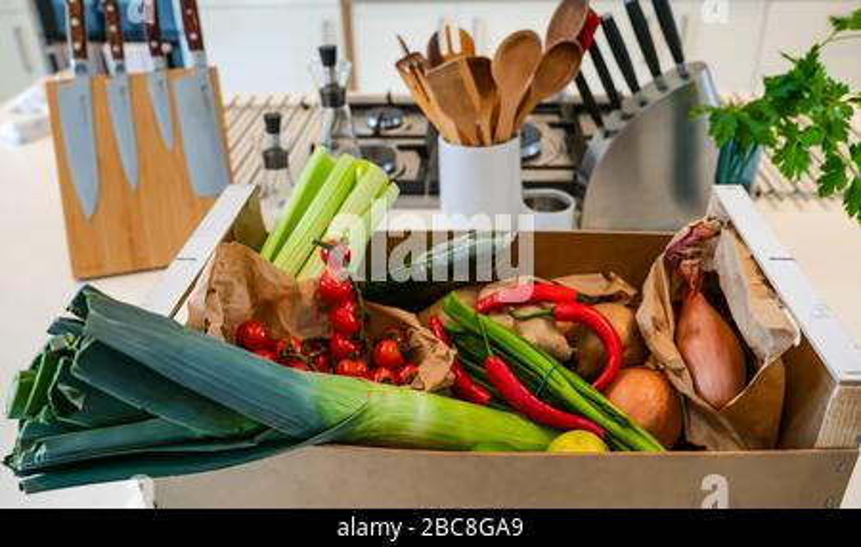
To fit around the celery bunch, the fingers should spread 8.3 cm.
The brown onion at (708,347) measures 4.4 cm across.
Checking the brown paper bag at (297,310) against the knife block at (121,205), the farther from the camera turns out to be the knife block.
The red chili pepper at (532,402) has a width of 1.5 cm.
The width across the knife block at (121,205) works out to 21.6 cm.
